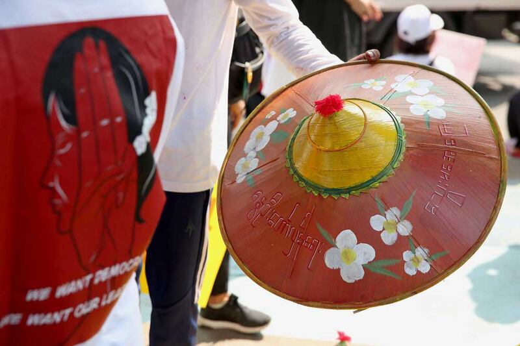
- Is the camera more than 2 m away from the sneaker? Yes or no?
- yes
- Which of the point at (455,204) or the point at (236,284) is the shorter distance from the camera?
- the point at (455,204)
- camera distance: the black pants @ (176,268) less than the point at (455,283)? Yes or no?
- yes
